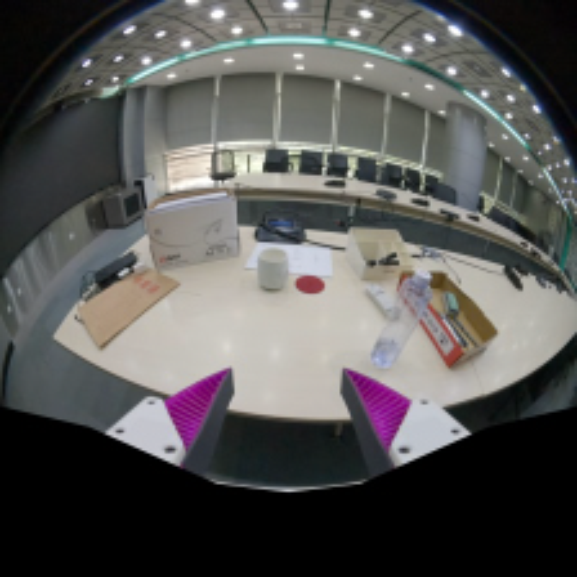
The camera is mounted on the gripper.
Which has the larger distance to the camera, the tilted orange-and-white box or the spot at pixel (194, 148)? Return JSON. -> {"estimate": "spot at pixel (194, 148)"}
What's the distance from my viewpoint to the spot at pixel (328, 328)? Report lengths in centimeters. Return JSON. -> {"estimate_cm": 54.8}
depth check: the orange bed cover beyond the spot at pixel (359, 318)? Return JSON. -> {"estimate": null}
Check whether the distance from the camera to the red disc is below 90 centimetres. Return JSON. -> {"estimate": true}
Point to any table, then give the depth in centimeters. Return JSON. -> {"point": [258, 323], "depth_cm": 54.8}
